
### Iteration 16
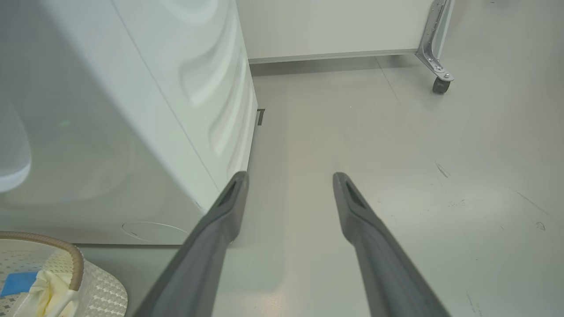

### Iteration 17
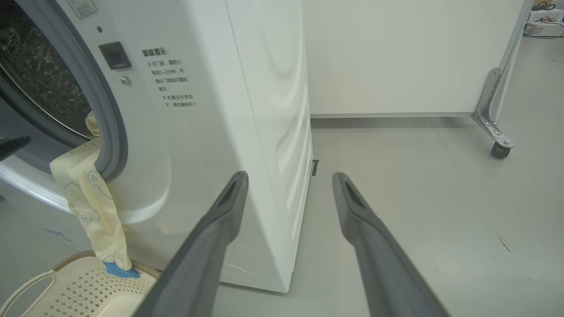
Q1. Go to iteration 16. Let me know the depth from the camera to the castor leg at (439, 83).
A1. 26.4 inches.

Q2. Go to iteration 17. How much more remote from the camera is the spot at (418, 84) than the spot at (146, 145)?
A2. 19.5 inches.

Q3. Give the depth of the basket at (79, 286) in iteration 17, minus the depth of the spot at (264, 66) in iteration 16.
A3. -21.2 inches.

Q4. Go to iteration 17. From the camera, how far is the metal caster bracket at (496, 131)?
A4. 26.7 inches.

